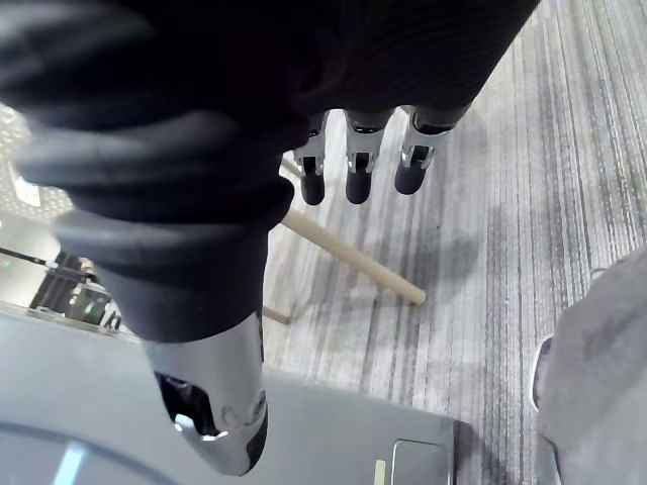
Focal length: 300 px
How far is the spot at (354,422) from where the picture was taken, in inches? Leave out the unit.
11.3
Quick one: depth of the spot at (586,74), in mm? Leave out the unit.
457
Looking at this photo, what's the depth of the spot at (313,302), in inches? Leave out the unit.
30.6
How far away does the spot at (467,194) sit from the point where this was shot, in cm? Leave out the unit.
53.9
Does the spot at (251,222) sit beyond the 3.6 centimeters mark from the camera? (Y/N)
Y
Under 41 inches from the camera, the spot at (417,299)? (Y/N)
Y
